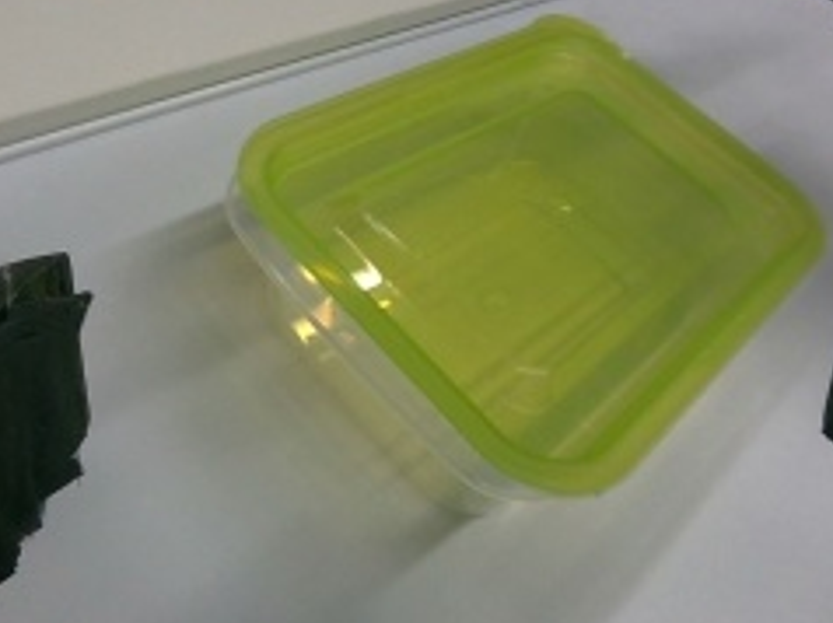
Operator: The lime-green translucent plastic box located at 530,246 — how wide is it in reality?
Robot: 4.4 in
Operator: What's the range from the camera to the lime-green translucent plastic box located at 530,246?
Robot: 10.0 in
